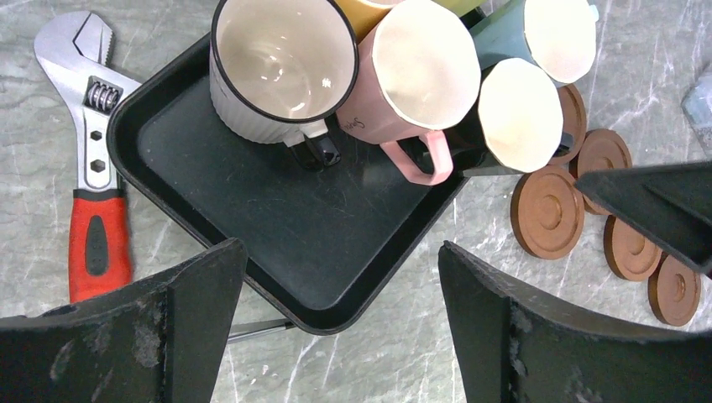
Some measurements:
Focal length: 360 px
fingertips to the tray at (330, 226), forward component along the gripper's axis only?
Answer:
Around 10.7 cm.
The distance from the gripper fingertips to the red-handled wrench at (72, 39) is what?
Answer:
Around 24.2 cm.
Figure out whether the tray at (330, 226) lies left or right of the hand.
Answer:
Left.
